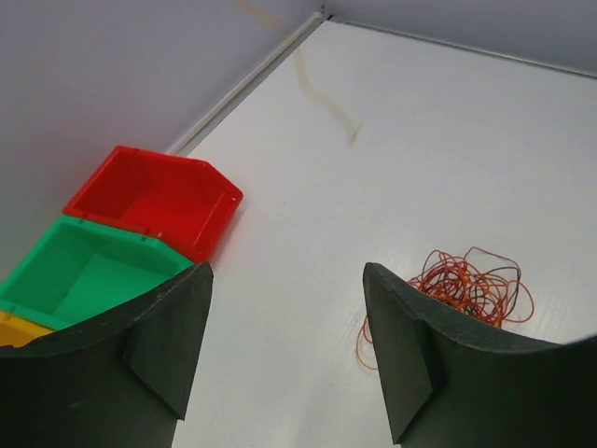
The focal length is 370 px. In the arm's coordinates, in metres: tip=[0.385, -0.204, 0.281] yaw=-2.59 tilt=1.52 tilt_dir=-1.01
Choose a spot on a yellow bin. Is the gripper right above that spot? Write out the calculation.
Yellow bin: pixel (17, 331)
Spot straight below the gripper: (326, 401)
Error right in the picture: about -0.309 m
Error up in the picture: about 0.057 m
Picture right, in the arm's axes = (cos(yaw), sin(yaw)) = (cos(-2.59), sin(-2.59)) = (-0.852, -0.524)
Picture up, in the arm's axes = (-sin(yaw), cos(yaw)) = (0.524, -0.852)
Move = error right * picture right + error up * picture up = -0.309 * (-0.852, -0.524) + 0.057 * (0.524, -0.852) = (0.293, 0.113) m
New position = tip + move = (0.385, -0.204) + (0.293, 0.113) = (0.678, -0.091) m
Distance to move = sqrt(0.293^2 + 0.113^2) = 0.314 m
Lined up (within 0.02 m)? 0.314 >= 0.02, so no
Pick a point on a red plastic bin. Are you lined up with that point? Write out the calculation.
Red plastic bin: pixel (173, 200)
Spot straight below the gripper: (326, 401)
Error right in the picture: about -0.210 m
Error up in the picture: about 0.269 m
Picture right, in the arm's axes = (cos(yaw), sin(yaw)) = (cos(-2.59), sin(-2.59)) = (-0.852, -0.524)
Picture up, in the arm's axes = (-sin(yaw), cos(yaw)) = (0.524, -0.852)
Move = error right * picture right + error up * picture up = -0.210 * (-0.852, -0.524) + 0.269 * (0.524, -0.852) = (0.320, -0.119) m
New position = tip + move = (0.385, -0.204) + (0.320, -0.119) = (0.705, -0.323) m
Distance to move = sqrt(0.320^2 + (-0.119)^2) = 0.341 m
Lined up (within 0.02 m)? 0.341 >= 0.02, so no
